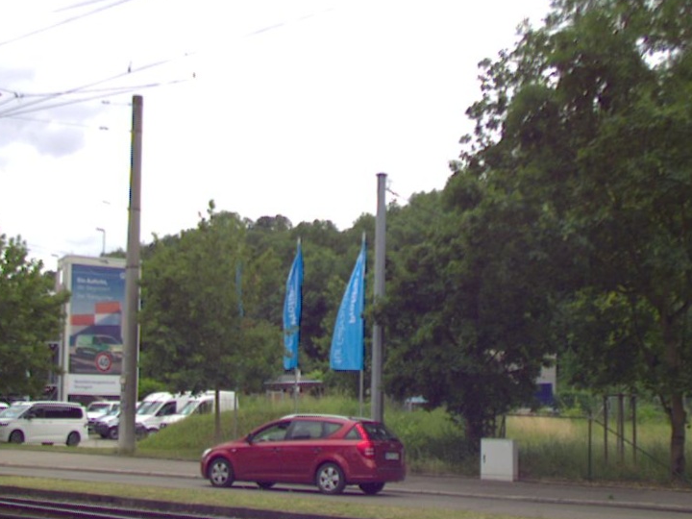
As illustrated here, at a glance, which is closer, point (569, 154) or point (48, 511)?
point (48, 511)

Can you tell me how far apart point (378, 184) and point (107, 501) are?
13735 mm

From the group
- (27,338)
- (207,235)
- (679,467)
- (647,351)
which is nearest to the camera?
(679,467)

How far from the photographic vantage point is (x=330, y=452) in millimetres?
17897

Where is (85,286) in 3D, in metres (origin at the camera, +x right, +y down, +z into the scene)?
(-17.42, 1.76, 62.92)

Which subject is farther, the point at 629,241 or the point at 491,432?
the point at 491,432

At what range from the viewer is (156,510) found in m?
13.7

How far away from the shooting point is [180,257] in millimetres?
30645

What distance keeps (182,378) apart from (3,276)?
36.2 ft

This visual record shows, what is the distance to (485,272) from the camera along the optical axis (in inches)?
863

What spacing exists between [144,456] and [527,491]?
13.5 metres

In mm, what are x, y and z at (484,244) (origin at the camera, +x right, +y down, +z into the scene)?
(3023, -288, 21572)

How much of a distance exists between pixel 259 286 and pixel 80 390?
3677 cm

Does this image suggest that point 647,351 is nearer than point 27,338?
Yes

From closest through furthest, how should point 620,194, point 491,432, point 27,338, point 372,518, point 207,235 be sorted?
point 372,518
point 620,194
point 491,432
point 207,235
point 27,338

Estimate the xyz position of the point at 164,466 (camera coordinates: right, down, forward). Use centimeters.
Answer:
(-509, 565, 2625)

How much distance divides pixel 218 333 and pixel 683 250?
14843mm

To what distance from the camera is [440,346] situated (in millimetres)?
23678

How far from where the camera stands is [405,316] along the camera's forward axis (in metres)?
24.6

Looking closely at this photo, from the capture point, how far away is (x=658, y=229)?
18492 millimetres

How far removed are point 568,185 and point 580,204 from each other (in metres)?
3.08

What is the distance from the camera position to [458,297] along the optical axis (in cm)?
2364

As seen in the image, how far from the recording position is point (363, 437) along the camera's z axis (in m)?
17.6
